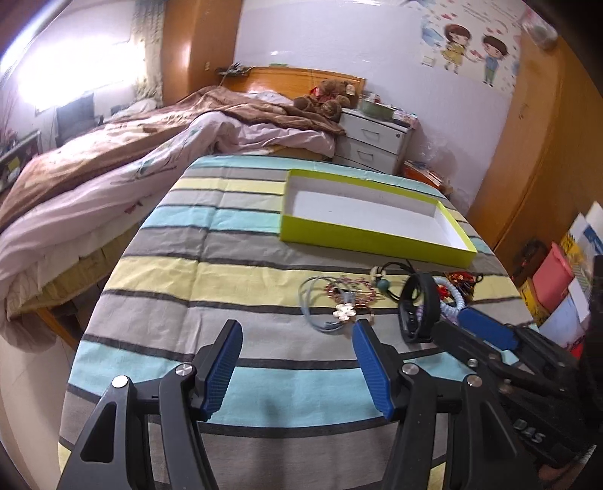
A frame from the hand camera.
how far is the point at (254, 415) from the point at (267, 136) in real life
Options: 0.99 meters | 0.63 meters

0.99 meters

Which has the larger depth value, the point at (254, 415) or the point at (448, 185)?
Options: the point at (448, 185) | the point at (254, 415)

the point at (448, 185)

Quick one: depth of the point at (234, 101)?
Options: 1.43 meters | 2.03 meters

1.43 meters

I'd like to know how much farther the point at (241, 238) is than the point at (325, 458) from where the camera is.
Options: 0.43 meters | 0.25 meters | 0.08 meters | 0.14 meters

0.14 meters

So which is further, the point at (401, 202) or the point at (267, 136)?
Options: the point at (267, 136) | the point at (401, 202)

the point at (267, 136)

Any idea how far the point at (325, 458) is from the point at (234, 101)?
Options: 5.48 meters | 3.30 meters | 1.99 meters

1.99 meters

